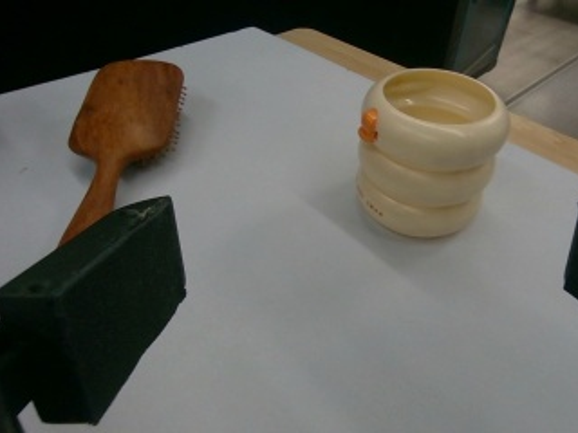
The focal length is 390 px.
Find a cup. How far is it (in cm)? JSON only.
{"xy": [428, 154], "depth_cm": 24.8}
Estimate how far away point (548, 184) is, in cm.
36.7
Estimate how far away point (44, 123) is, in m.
0.393
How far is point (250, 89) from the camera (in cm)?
46.7
